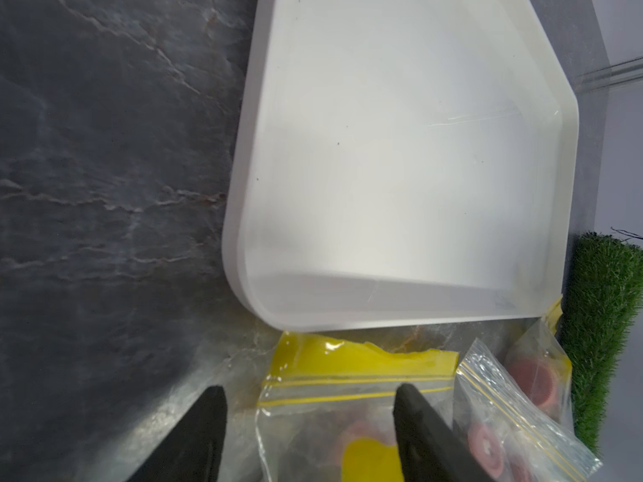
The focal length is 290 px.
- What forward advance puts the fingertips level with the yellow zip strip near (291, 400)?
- 0.8 in or so.
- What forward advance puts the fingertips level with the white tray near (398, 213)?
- 3.6 in or so.
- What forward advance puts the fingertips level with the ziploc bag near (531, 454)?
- 2.7 in or so.
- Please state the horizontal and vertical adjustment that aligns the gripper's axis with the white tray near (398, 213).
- The in-plane displacement from the gripper axis to the white tray near (398, 213) amounts to 2.1 in right and 1.1 in up.
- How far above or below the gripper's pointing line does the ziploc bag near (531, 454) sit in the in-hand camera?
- Go 6.2 in down.
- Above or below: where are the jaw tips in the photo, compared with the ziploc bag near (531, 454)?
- The jaw tips appear above the ziploc bag near (531, 454) in the photo.
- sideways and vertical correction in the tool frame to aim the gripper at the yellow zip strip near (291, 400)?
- Move the gripper 0.2 in left and 1.0 in down.
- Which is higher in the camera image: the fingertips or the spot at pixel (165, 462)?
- In the camera image, the fingertips appear higher than the spot at pixel (165, 462).
